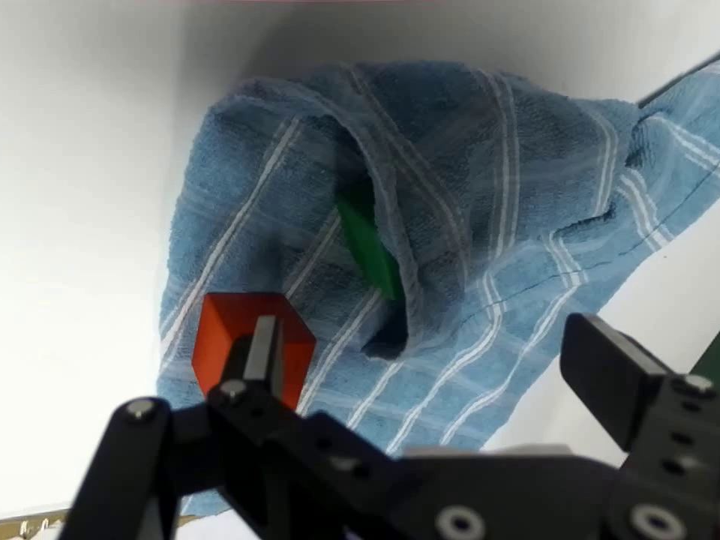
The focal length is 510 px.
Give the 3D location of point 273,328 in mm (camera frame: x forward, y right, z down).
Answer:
(145, -25, 17)

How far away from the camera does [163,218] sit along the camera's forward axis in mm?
254

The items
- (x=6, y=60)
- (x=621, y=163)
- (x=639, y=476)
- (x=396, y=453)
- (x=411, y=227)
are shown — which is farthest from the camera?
(x=396, y=453)

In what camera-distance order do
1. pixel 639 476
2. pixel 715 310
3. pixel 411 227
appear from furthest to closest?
pixel 715 310 > pixel 411 227 > pixel 639 476

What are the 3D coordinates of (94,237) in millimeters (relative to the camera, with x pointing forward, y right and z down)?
(243, -131, -16)

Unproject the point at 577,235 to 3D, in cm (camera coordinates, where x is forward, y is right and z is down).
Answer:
(33.5, 13.6, -2.2)

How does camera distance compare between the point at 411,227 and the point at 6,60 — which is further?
the point at 411,227

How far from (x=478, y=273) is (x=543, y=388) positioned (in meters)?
0.231

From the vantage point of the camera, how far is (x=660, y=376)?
12.5 cm

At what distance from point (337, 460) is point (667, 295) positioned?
1.713 feet

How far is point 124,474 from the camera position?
3.34 inches

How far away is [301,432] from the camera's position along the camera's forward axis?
0.305 feet

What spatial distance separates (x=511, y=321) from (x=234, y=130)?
280mm

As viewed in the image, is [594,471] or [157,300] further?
[157,300]

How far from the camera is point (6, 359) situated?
25.3cm

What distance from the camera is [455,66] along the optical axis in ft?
0.844

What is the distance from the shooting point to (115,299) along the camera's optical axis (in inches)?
10.41

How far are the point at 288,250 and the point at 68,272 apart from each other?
0.115m

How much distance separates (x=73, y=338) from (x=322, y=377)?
0.536 ft

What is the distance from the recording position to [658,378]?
0.125 metres

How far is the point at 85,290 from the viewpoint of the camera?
0.836ft

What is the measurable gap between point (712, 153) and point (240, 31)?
0.296 metres

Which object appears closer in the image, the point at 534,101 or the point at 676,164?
the point at 534,101
